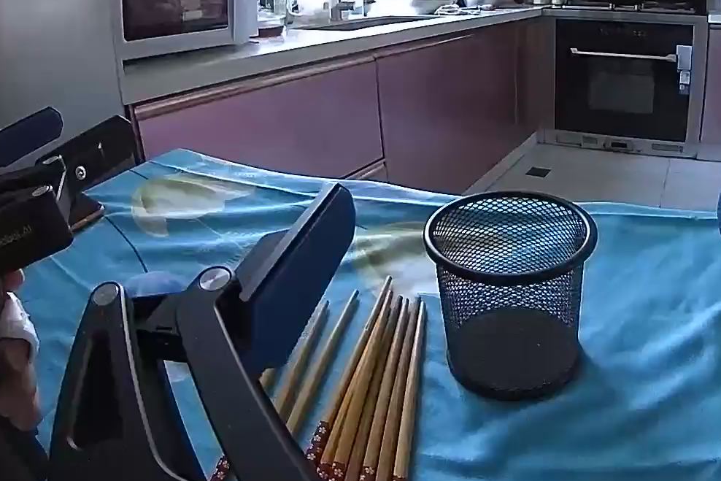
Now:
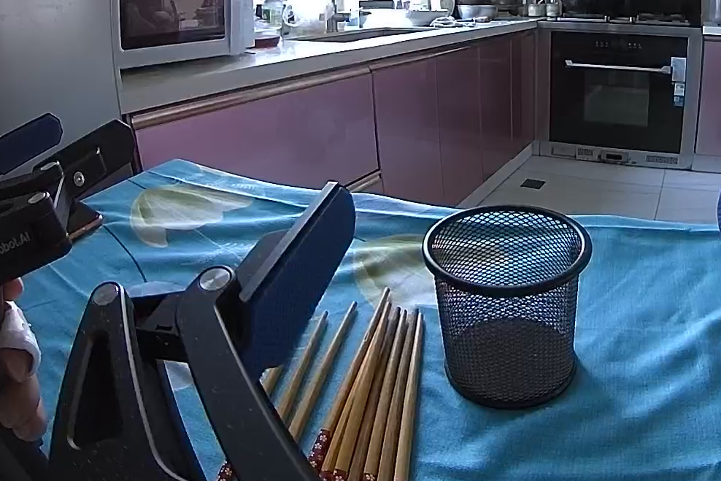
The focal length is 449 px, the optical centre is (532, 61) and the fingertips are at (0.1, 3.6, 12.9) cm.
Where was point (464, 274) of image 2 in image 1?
[467, 261]
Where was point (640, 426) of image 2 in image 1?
[645, 418]
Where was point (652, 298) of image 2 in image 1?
[658, 286]
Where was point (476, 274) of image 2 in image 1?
[479, 261]
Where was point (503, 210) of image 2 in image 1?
[506, 196]
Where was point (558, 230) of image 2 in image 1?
[563, 216]
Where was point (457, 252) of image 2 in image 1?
[460, 239]
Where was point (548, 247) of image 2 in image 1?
[552, 233]
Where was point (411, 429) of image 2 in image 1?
[412, 421]
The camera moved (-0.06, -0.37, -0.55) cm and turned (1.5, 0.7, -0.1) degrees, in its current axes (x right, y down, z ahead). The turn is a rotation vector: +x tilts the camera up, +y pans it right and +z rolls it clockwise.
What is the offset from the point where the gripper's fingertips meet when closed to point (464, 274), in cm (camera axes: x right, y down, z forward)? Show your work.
Same point in image 1: (467, 261)
Lens distortion: too large to triangulate
Estimated depth ≈ 23.5 cm
Right of the camera ≈ -3.9 cm
Down from the camera ≈ 12.2 cm
Offset = (right, down, depth) - fingertips = (-3.9, 12.2, 23.5) - (0.1, 3.6, 12.9) = (-4.0, 8.6, 10.6) cm
Would the fingertips close on that exact spot? no
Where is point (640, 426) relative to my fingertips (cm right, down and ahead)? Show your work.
Same point in image 1: (645, 418)
Lens distortion: too large to triangulate
Estimated depth ≈ 18.0 cm
Right of the camera ≈ 5.9 cm
Down from the camera ≈ 20.1 cm
Offset = (right, down, depth) - fingertips = (5.9, 20.1, 18.0) - (0.1, 3.6, 12.9) = (5.8, 16.5, 5.1) cm
Would the fingertips close on that exact spot? no
